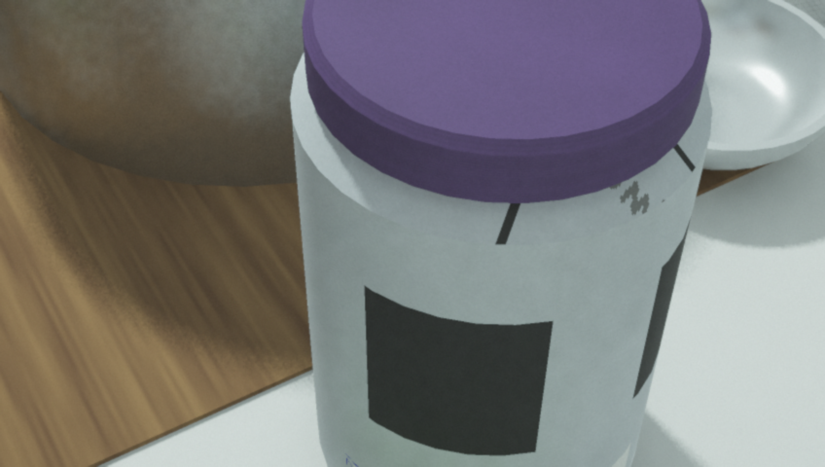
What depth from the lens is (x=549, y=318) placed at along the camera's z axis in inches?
9.28

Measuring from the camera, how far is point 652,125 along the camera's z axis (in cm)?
21.5

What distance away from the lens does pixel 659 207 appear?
0.747ft

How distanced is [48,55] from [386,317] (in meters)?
0.18

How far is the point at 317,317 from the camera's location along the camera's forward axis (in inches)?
10.69

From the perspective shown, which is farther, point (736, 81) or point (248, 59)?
point (736, 81)

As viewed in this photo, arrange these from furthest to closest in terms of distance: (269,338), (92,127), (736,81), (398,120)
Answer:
(736,81) → (92,127) → (269,338) → (398,120)

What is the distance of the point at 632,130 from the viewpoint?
21.3 cm

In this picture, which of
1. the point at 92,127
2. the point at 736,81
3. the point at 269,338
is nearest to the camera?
the point at 269,338

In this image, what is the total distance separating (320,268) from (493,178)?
0.06 meters

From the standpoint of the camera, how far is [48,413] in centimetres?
33.3

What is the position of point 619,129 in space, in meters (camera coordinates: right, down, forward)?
(0.035, -0.017, 0.212)

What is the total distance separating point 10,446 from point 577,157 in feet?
0.61

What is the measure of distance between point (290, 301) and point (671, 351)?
4.23 inches

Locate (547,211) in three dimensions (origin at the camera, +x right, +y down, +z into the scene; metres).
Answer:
(0.023, -0.004, 0.220)

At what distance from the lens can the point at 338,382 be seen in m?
0.28

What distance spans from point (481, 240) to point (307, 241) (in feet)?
0.17

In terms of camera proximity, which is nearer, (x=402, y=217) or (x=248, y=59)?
(x=402, y=217)

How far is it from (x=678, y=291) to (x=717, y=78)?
9.2cm

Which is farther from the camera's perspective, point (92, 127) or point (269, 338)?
point (92, 127)

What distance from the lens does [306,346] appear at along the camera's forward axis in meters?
0.35

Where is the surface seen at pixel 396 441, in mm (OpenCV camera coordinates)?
(-3, 45, 273)

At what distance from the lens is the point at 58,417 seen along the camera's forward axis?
0.33m
